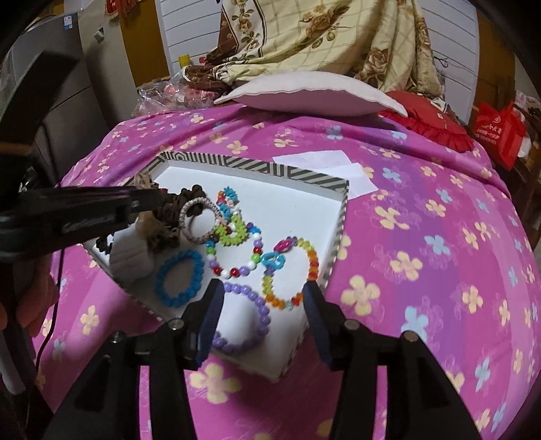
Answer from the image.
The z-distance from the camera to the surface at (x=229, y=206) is 267 millimetres.
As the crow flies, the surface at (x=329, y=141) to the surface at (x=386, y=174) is 139 millimetres.
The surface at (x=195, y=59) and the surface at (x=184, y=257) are 1186 millimetres apart.
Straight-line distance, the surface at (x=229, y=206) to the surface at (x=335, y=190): 138 millimetres.
